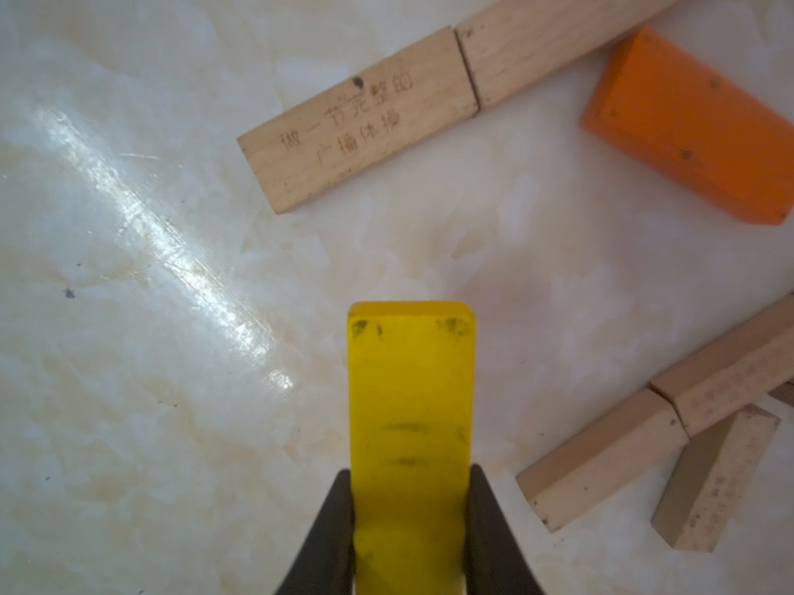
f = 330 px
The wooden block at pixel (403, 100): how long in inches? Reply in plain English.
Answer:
I'd guess 2.9 inches.
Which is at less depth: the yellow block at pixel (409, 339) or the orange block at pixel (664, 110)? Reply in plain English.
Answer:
The yellow block is the nearer one.
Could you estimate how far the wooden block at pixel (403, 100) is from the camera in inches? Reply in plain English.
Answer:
Approximately 4.2 inches.
